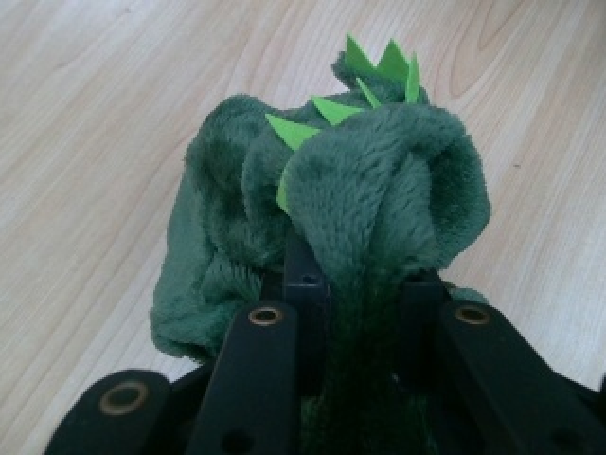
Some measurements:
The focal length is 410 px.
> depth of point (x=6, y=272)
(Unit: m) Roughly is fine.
0.23 meters
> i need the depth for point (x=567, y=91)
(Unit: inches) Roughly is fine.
10 inches
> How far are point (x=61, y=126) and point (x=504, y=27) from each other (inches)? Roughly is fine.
11 inches
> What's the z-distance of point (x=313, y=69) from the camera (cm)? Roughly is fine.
25 centimeters
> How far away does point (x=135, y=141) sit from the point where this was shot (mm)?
243 millimeters
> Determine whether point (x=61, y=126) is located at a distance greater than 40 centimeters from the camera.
No
